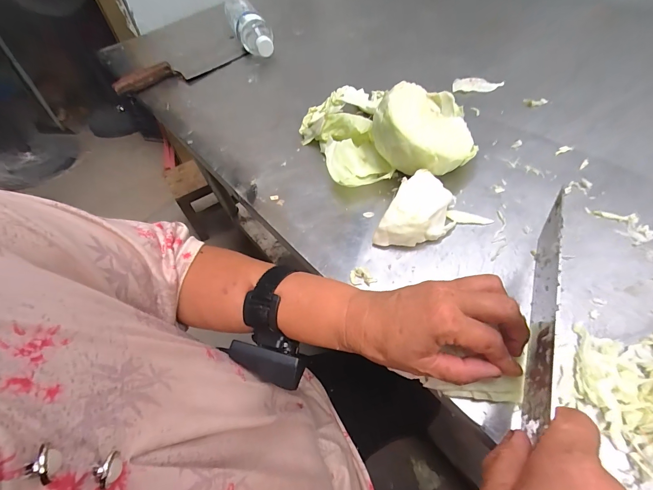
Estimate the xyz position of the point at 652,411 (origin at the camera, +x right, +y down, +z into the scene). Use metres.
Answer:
(0.238, 0.122, 0.236)

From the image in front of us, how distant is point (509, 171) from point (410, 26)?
51.6 cm

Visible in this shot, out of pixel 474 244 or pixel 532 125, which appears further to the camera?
pixel 532 125

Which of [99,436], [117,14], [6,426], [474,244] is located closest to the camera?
[6,426]

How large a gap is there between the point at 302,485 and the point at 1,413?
23.0cm

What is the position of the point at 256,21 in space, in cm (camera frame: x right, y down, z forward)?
(-14.1, -45.1, 64.8)

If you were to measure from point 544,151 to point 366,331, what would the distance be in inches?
14.62

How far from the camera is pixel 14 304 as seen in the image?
0.167 meters

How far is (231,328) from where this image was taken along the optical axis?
1.025 feet

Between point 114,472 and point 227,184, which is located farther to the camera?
point 227,184

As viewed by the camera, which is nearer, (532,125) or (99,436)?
(99,436)

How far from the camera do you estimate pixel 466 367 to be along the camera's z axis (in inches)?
9.54

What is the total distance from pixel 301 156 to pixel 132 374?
353mm

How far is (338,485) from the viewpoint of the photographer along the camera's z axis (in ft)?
1.158

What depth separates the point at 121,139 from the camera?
6.678ft

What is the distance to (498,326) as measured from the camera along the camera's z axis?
241 millimetres

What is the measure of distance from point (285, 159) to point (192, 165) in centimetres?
93.2

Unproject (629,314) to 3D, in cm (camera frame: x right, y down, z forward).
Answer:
(27.1, 6.2, 28.8)

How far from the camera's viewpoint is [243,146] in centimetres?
49.1

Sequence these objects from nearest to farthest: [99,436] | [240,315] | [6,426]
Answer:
[6,426] → [99,436] → [240,315]

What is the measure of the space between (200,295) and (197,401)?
105 millimetres

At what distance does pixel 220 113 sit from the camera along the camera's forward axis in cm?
56.6

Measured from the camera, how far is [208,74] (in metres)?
0.659
